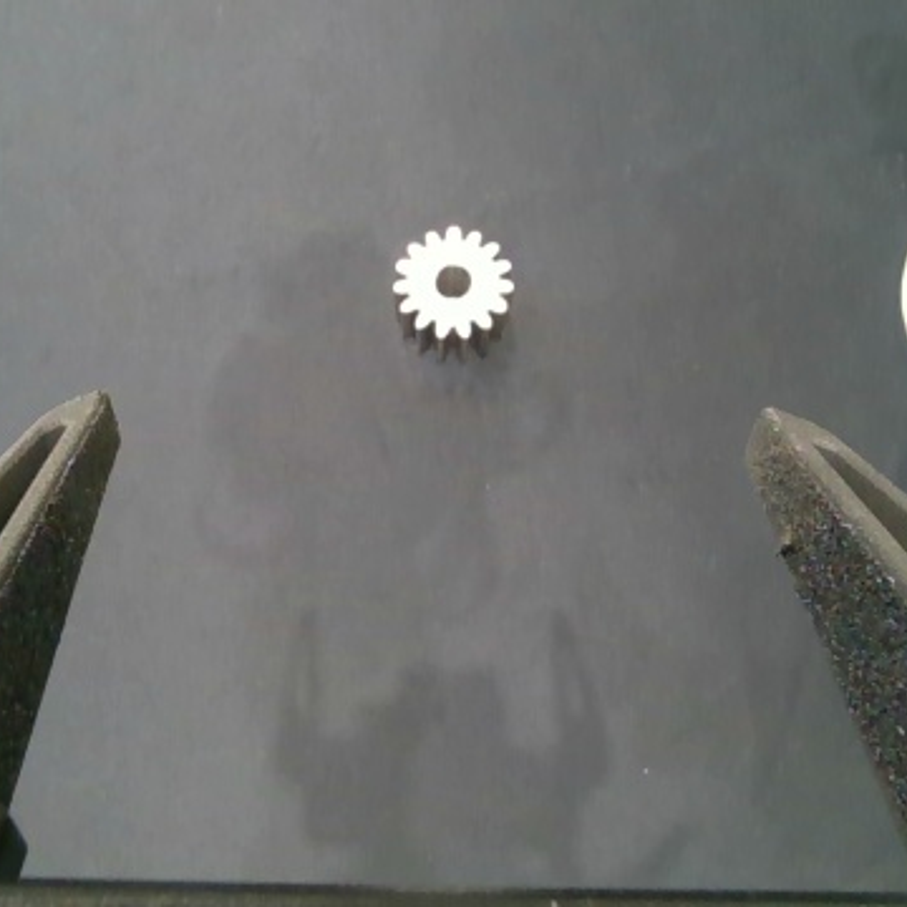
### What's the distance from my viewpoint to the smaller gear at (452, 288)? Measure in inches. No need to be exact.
About 14 in

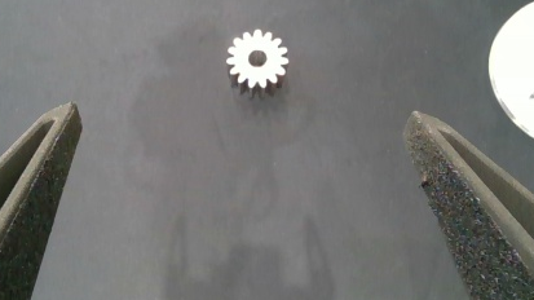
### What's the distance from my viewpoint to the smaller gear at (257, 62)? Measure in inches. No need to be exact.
About 14 in

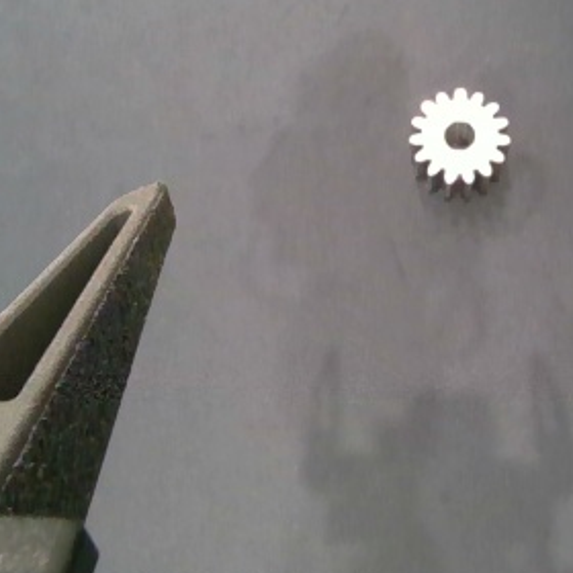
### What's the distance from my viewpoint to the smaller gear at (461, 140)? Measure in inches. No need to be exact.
About 14 in

